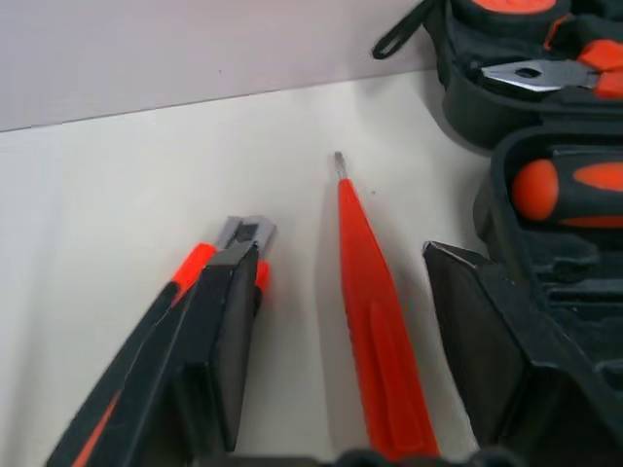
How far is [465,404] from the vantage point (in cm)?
8.0

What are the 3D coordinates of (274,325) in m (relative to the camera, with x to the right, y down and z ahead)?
(-0.012, 0.028, 0.117)

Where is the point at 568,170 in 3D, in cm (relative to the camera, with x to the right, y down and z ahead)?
(8.8, -2.2, 13.0)

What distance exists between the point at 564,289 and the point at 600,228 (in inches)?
1.30

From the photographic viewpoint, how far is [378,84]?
0.628ft

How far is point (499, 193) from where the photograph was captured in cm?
12.2

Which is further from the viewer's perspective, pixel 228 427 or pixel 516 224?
pixel 516 224

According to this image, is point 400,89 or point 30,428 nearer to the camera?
point 30,428

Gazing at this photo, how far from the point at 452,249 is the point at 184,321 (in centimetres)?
6.8

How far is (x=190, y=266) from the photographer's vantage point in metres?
0.120

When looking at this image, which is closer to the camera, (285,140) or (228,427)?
(228,427)

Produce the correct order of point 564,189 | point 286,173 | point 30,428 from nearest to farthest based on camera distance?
1. point 30,428
2. point 564,189
3. point 286,173

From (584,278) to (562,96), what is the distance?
8.7 cm

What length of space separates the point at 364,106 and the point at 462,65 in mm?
46

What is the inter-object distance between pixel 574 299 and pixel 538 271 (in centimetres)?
1.6

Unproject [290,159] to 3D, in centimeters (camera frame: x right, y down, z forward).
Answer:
(-0.9, -3.2, 16.2)

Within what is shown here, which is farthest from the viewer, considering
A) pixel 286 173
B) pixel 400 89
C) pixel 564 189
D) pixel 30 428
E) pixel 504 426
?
pixel 400 89

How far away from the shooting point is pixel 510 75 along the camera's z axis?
0.544 feet

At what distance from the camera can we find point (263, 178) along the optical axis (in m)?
0.155

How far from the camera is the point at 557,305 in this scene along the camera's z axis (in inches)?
4.41

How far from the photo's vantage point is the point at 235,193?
151 millimetres

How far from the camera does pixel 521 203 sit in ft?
0.438
